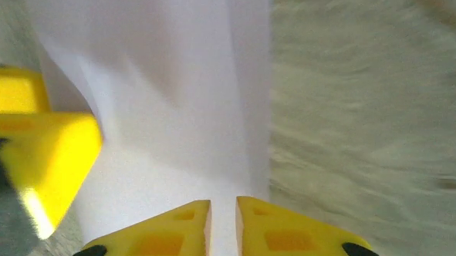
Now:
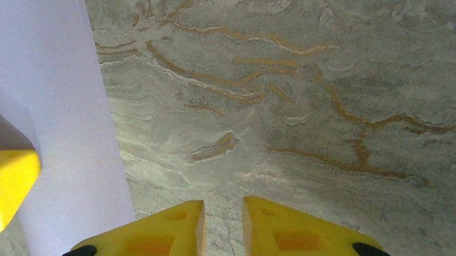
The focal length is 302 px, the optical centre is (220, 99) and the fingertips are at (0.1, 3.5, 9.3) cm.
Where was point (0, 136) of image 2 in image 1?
[57, 94]
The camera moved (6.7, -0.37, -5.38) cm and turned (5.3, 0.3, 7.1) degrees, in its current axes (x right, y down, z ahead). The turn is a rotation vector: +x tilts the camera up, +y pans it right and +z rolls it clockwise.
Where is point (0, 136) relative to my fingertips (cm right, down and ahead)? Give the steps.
In image 1: (57, 94)
Lens distortion: small
Without the rotation = (57, 94) rotated by (-5.3, -0.3, -7.1) degrees = (56, 142)
Parallax in x = 56 - 0 = 56 px
Pixels from centre = 56 - 220 = -164 px
Depth = (focal length * move right - pixels from centre * move ahead) / parallax = (302 * 6.7 - (-164) * (-5.38)) / 56 = (2023.4 - 882.32) / 56 = 1141.08 / 56 = 20.4 cm
Right of the camera: about -15.1 cm
Down from the camera: about 2.5 cm
Offset = (right, down, depth) - fingertips = (-15.1, 2.5, 20.4) - (0.1, 3.5, 9.3) = (-15.2, -1.0, 11.1) cm
Between the fingers? no
